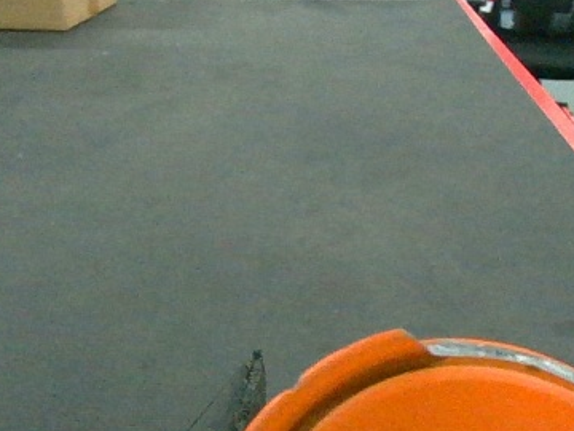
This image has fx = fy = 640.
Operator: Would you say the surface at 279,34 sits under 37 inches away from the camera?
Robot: no
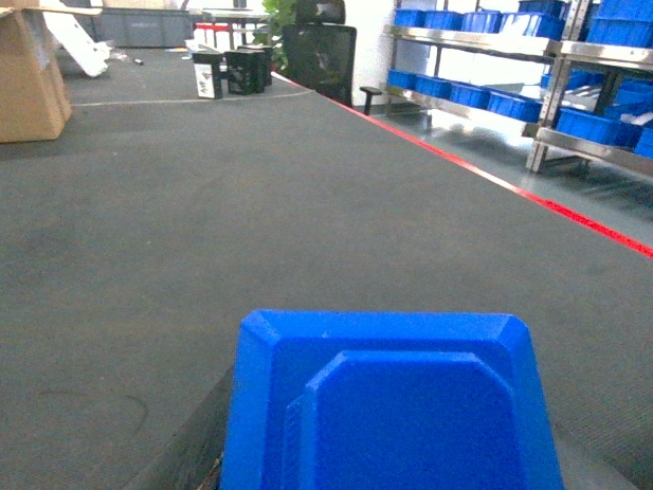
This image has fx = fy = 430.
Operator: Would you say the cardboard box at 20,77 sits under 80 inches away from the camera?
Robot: yes
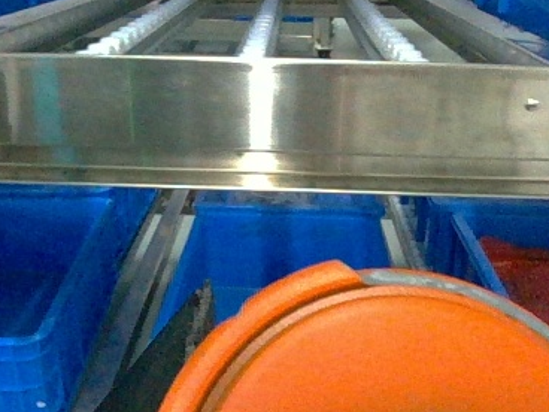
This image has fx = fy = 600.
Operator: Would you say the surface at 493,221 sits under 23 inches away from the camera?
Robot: no
